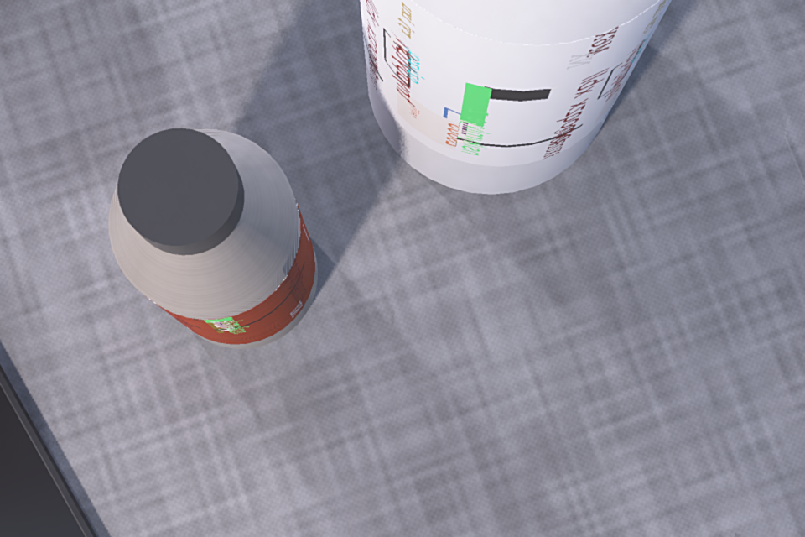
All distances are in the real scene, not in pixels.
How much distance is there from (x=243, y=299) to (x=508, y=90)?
9.2 centimetres

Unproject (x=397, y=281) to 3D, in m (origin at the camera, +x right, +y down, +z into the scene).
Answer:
(-0.002, 0.005, 0.449)

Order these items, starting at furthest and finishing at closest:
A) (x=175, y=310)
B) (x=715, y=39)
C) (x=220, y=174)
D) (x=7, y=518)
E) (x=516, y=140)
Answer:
1. (x=715, y=39)
2. (x=7, y=518)
3. (x=516, y=140)
4. (x=175, y=310)
5. (x=220, y=174)

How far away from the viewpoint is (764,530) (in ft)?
1.425

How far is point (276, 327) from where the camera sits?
0.420 meters

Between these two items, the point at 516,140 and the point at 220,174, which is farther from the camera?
the point at 516,140

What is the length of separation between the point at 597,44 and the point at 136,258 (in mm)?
134

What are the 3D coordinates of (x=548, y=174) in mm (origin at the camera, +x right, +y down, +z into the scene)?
(51, -33, 444)

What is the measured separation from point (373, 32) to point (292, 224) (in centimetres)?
5.9

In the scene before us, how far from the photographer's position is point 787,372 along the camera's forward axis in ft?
1.455

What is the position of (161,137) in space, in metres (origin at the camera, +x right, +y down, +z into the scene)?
(-0.060, -0.033, 0.321)

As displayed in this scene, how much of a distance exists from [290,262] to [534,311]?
11.5cm

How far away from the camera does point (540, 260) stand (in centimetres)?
45.0

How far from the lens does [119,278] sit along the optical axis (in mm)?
449

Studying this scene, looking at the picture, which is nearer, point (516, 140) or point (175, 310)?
point (175, 310)

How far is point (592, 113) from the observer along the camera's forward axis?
38.5 cm

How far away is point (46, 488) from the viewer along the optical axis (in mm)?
428

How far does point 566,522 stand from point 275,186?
0.536 feet

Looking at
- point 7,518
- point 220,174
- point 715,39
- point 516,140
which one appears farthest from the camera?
point 715,39

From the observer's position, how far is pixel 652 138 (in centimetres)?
45.7

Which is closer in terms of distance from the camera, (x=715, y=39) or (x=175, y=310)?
(x=175, y=310)

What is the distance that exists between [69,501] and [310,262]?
115mm

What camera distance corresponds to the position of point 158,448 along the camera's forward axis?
0.439 m
